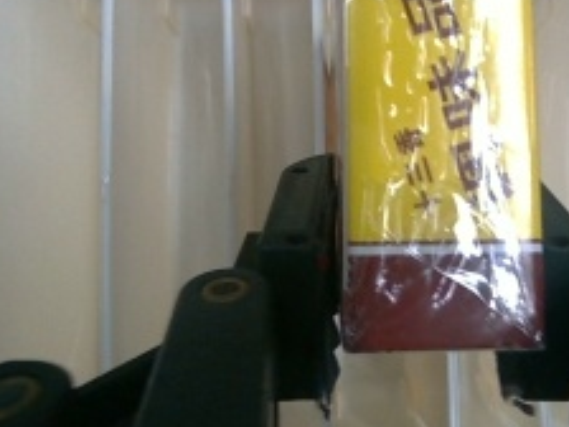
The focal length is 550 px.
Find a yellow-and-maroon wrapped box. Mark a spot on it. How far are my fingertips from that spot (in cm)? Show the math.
Where the fingertips would meet: pixel (400, 222), depth ≈ 11.4 cm
Yellow-and-maroon wrapped box: pixel (440, 120), depth ≈ 7.3 cm
Forward = object depth - fingertip depth = 7.3 - 11.4 = -4.1 cm
Right of the fingertips ≈ 0.2 cm
Down from the fingertips ≈ -1.6 cm
Distance = √(forward² + right² + down²) = √((-4.1)² + 0.2² + (-1.6)²) = 4.4 cm
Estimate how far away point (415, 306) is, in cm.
7.5
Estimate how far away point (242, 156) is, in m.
0.184
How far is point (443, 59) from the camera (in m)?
0.071
